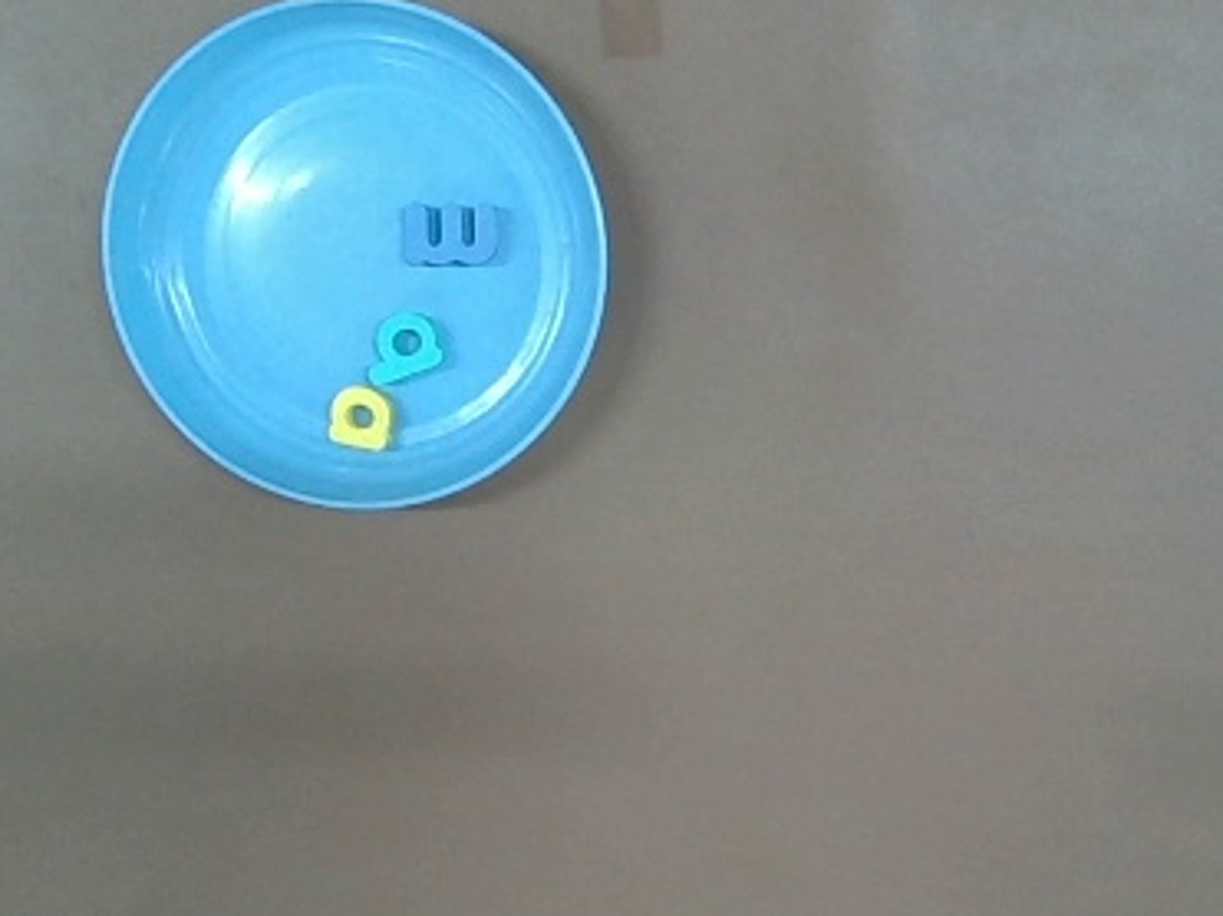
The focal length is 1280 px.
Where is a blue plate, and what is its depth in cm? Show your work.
Position in the image: (258, 327)
Edge pixels: (103, 252), (608, 252)
Span in the image = 608 - 103 = 505 px
Real span ≈ 19.7 cm
Distance from the camera = focal length * real span / span in the image = 1280 * 19.7 / 505 = 49.9 cm
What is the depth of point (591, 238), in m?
0.496
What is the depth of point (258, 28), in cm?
48.5
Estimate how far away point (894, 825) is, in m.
0.558
